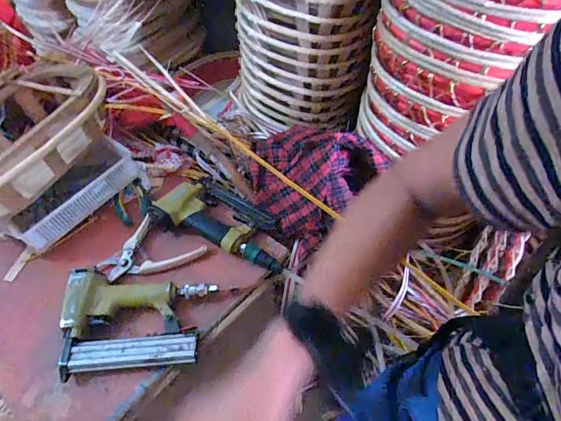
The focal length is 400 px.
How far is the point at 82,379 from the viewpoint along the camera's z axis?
22.25 inches

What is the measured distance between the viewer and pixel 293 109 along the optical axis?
85.5 centimetres

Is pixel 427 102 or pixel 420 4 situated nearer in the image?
pixel 420 4

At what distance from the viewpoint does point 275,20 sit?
702 mm

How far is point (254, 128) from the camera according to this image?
943mm

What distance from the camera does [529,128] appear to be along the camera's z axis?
0.217 meters

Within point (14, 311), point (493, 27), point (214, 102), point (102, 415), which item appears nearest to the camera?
point (493, 27)

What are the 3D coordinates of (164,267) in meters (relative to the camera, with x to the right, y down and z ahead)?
(-0.193, 0.094, 0.671)

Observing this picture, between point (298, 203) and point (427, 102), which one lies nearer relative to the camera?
point (427, 102)

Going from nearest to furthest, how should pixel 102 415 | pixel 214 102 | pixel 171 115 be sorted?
1. pixel 102 415
2. pixel 171 115
3. pixel 214 102

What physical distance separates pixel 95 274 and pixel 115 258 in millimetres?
56

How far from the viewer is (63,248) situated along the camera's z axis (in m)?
0.732

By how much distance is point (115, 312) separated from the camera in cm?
60.9

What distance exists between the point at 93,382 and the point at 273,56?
621 millimetres

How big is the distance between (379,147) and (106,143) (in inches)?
20.75

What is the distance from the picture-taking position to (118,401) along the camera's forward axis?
0.552m

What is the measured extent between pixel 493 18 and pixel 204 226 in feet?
1.688

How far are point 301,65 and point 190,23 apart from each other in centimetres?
71.6

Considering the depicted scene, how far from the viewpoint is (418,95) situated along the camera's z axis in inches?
23.62

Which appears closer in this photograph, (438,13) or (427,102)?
(438,13)

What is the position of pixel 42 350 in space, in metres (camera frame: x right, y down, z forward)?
(-0.359, 0.211, 0.610)

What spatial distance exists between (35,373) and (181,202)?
33.6 centimetres

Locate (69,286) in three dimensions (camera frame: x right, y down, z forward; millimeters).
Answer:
(-322, 116, 618)
